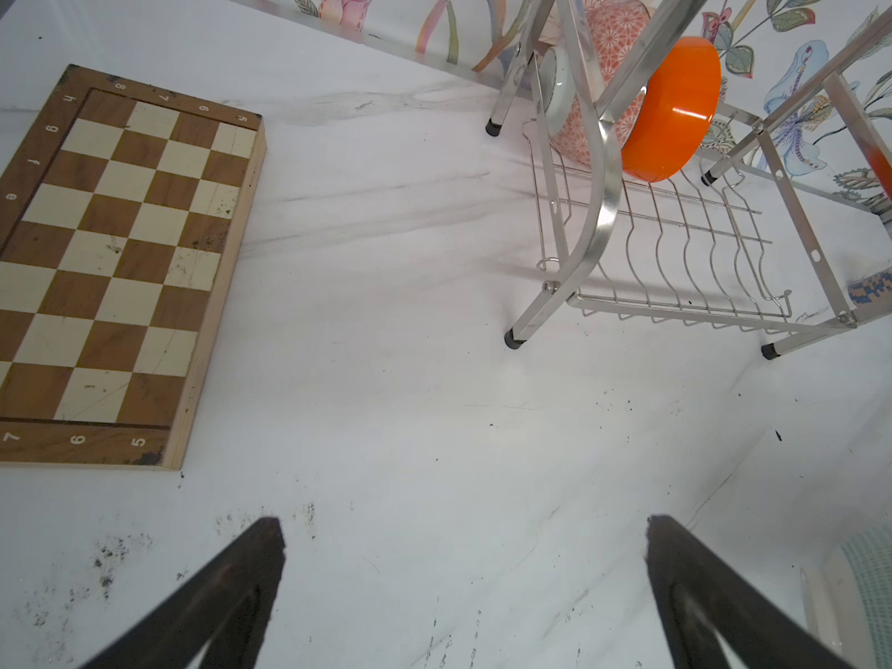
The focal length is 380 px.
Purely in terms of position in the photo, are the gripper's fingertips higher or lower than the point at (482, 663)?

Higher.

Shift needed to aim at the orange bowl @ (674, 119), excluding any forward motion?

Right 16.6 cm, up 9.1 cm.

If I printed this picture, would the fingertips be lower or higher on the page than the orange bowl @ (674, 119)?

Lower.

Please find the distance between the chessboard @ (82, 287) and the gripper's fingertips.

Approximately 25.5 cm.

